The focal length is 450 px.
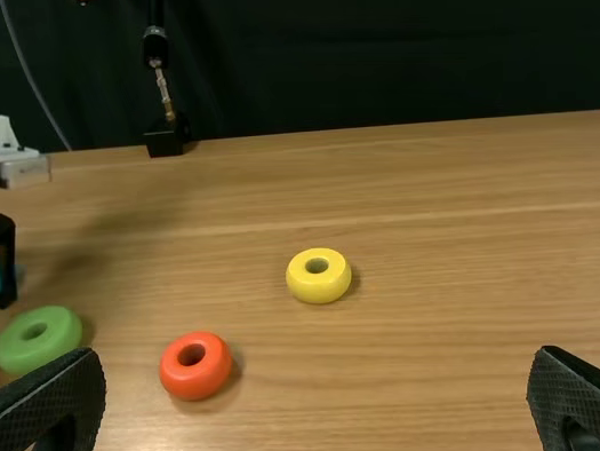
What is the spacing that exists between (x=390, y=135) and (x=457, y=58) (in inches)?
7.31

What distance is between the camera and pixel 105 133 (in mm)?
740

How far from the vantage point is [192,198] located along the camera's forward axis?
0.488m

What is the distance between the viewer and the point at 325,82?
67.5 centimetres

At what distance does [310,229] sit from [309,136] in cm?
22.1

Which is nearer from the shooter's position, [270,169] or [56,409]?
[56,409]

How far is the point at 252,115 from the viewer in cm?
71.4

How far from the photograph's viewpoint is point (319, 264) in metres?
0.343

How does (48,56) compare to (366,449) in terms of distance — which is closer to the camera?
(366,449)

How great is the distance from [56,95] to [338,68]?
0.452 m

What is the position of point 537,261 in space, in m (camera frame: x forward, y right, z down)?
(0.339, 0.185, 0.028)

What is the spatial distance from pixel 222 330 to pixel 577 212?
1.057 feet

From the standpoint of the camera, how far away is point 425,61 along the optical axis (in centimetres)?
64.3

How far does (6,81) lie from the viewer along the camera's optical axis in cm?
70.3

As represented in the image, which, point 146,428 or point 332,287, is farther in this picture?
point 332,287

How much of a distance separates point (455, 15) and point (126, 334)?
582mm

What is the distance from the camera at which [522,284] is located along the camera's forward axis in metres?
0.321

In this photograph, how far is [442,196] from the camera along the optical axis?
43.5 centimetres

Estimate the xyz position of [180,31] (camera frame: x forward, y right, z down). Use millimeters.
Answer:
(652, -178, -288)

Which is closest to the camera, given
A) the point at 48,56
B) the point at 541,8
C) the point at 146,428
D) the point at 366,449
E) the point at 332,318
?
the point at 366,449

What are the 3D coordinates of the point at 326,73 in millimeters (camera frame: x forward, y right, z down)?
(667, 40, -231)

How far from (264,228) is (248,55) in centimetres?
35.6

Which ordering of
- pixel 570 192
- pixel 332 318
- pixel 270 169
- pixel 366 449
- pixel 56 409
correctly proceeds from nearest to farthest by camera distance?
pixel 56 409 < pixel 366 449 < pixel 332 318 < pixel 570 192 < pixel 270 169
